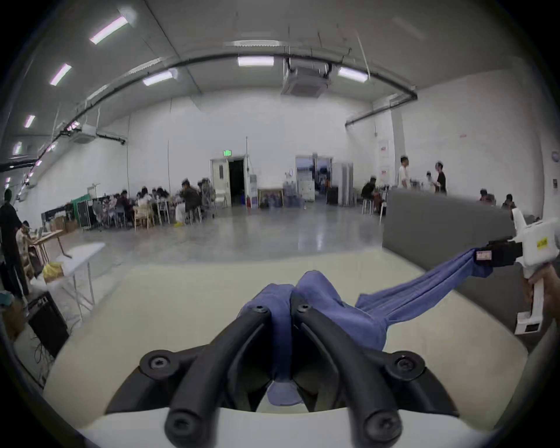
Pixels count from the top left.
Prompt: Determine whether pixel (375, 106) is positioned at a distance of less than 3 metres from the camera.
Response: No.

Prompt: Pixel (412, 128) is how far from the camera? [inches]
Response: 192.6

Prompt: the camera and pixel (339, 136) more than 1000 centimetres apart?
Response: No.

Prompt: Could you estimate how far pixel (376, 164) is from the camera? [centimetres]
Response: 696.8

